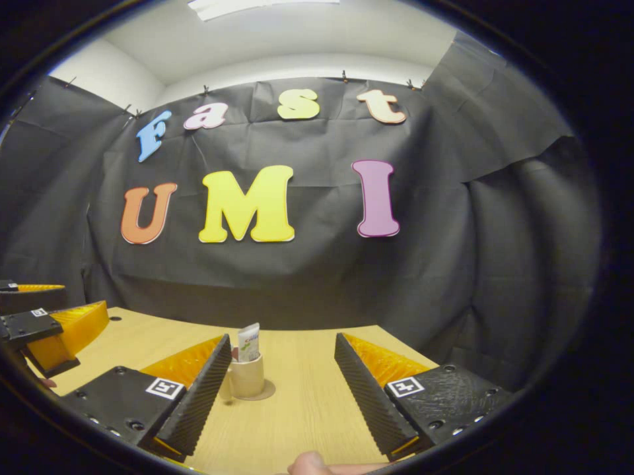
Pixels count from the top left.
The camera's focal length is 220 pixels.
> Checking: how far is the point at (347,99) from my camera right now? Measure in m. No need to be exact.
Roughly 0.81 meters.
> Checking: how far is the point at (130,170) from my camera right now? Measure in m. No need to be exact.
Roughly 0.76 meters.
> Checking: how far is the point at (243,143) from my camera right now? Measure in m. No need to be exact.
Roughly 0.78 meters.
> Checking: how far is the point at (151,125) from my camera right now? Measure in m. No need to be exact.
Roughly 0.83 meters.
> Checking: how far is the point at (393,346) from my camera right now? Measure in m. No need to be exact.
Roughly 0.48 meters.
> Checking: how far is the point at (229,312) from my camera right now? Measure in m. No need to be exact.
Roughly 0.63 meters.
